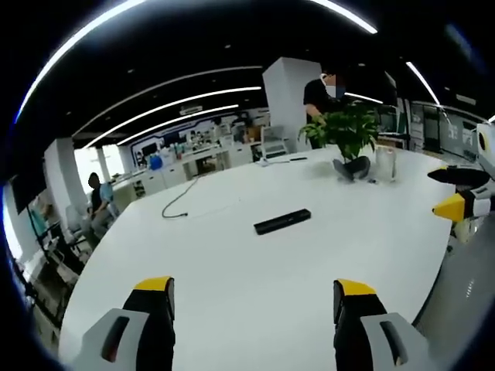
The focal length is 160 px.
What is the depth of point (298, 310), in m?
0.197
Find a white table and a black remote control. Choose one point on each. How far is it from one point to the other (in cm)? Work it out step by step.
White table: at (232, 263), depth: about 32.0 cm
Black remote control: at (282, 221), depth: about 41.0 cm
Offset across the image: about 13.9 cm
Depth offset = 41.0 - 32.0 = 9.0 cm
Total distance = sqrt(offset across the image^2 + depth offset^2) = sqrt(13.9^2 + 9.0^2) = 16.6 cm
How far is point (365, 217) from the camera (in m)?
0.356
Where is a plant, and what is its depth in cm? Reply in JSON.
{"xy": [344, 131], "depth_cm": 56.3}
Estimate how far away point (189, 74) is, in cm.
250.6
